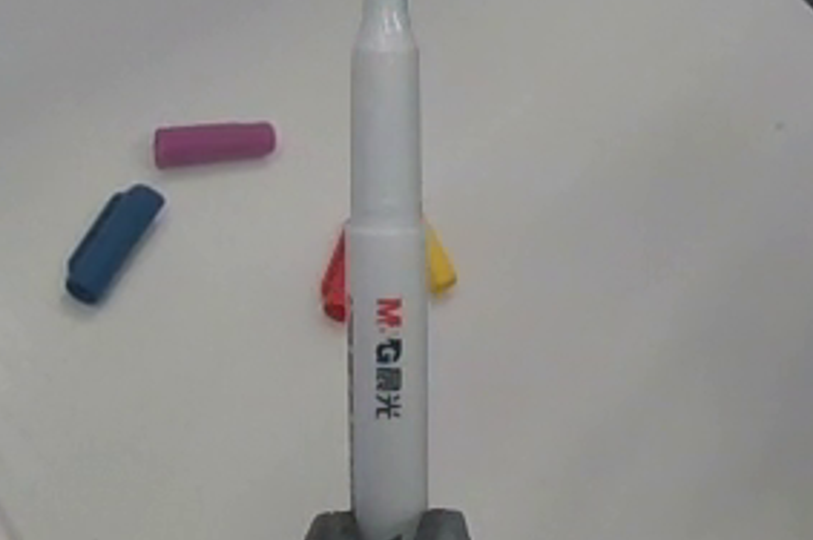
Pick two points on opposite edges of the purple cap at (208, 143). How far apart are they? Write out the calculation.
Actual size ~ 4.1 cm
Edges: (152, 149), (272, 138)
Apparent size = sqrt((272 - 152)**2 + (149 - 138)**2) = 121 px
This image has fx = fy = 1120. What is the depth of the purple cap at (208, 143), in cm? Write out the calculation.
Depth = focal length * actual size / apparent size = 1120 * 4.1 / 121 = 38.0 cm
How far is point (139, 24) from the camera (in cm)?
38.1
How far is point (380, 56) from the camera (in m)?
0.13
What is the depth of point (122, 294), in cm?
33.2
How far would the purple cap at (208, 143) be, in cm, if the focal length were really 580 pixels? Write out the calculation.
Depth = focal length * actual size / apparent size = 580 * 4.1 / 121 = 19.7 cm
